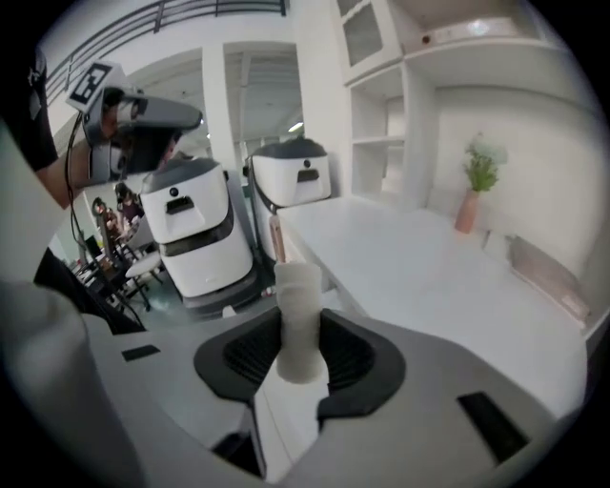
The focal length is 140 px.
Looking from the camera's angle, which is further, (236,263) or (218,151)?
(218,151)

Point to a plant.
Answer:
(472, 196)

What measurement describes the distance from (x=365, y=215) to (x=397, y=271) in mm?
272

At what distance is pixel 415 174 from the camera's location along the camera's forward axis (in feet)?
1.33

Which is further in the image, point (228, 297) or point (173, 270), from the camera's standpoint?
point (228, 297)

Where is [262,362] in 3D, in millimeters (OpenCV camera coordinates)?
(-27, 82, 77)

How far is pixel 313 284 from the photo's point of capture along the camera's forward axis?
0.10 meters

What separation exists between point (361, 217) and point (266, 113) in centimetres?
487.6

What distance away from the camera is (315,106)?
1031 millimetres

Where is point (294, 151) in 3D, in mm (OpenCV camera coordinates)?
(-55, -551, 807)

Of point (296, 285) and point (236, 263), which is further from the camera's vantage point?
point (236, 263)

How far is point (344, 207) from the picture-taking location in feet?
1.83

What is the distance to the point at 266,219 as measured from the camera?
3.365 feet

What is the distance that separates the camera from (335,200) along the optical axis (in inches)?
25.28

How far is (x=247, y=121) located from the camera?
3589 millimetres

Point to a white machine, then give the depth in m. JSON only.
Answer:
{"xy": [194, 238], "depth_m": 0.735}

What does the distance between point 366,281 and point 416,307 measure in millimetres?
90

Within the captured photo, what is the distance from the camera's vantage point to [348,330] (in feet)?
0.23

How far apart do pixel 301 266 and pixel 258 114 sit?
5.10m
